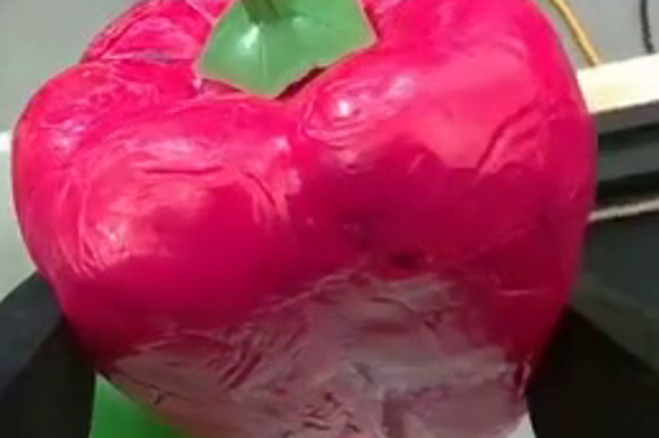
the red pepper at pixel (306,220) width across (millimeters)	61
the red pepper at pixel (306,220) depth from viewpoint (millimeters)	78
